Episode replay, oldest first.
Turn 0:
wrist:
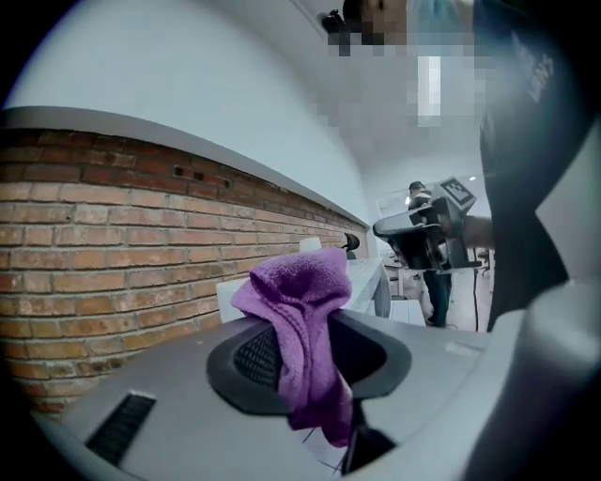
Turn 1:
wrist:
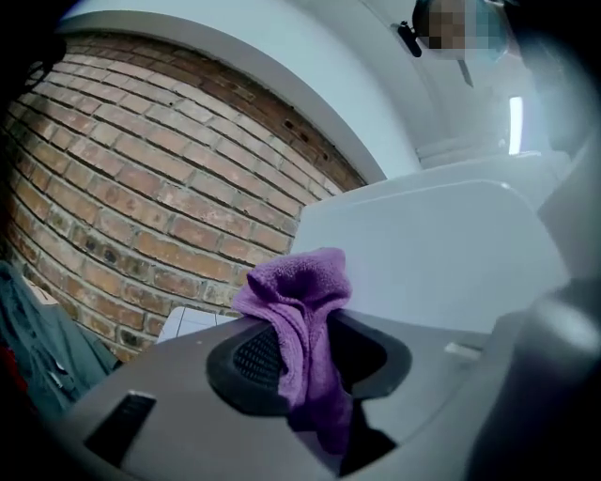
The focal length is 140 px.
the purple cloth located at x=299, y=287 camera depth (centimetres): 8.9
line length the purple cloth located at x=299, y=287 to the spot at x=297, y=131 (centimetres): 56.9
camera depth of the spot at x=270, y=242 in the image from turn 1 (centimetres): 38.9
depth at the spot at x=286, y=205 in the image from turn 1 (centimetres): 42.6
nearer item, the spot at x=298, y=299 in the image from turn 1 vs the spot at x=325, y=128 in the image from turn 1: spot at x=298, y=299 in the image from turn 1
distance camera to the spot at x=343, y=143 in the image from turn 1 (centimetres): 50.4
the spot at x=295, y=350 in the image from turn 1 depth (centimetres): 7.6
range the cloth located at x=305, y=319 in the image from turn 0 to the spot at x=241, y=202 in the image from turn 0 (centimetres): 61.0
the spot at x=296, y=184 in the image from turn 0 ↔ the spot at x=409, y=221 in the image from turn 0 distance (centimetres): 65.6
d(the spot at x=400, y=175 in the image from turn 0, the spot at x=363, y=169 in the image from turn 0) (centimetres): 84.4
